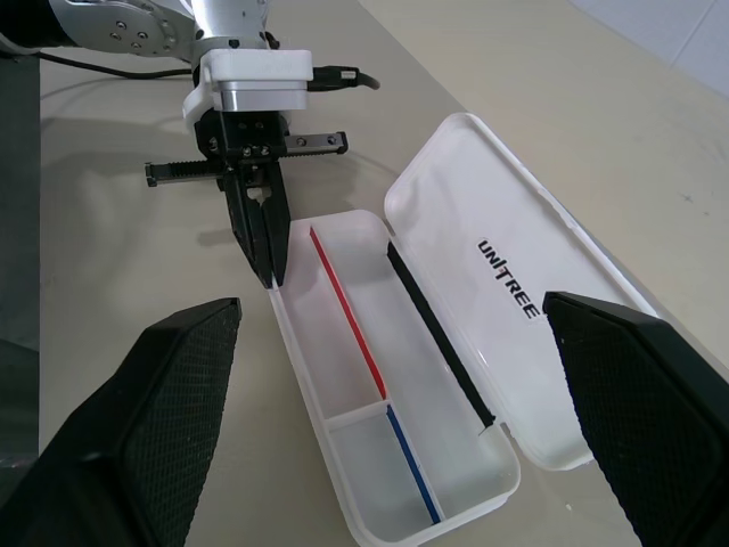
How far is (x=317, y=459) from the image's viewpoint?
8.60 inches

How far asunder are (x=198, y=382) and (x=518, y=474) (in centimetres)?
19.7

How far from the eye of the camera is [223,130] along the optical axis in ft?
0.777

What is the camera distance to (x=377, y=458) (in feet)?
0.726

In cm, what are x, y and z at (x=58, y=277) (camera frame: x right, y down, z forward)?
(-17.9, 0.2, 26.7)

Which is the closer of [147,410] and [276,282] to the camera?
[147,410]

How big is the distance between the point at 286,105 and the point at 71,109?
9.99 inches

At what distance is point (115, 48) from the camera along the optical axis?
268 millimetres

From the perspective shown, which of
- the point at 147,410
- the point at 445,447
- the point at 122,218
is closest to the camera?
the point at 147,410

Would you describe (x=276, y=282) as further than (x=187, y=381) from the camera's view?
Yes

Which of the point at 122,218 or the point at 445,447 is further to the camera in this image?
the point at 122,218

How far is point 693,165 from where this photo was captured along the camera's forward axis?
42.4 cm

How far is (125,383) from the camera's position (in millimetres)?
64

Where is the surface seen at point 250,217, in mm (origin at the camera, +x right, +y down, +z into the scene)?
(-61, -32, 255)

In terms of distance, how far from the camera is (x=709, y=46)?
20.91 inches

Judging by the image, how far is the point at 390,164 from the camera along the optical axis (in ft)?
1.227

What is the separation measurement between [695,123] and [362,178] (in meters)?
0.389

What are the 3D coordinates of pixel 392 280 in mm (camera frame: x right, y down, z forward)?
(23, 5, 298)

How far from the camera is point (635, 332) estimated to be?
0.072 metres

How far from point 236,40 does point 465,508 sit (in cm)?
26.8

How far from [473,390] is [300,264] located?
0.134m

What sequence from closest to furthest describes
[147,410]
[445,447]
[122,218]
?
[147,410]
[445,447]
[122,218]

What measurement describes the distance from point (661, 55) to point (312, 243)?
0.568m
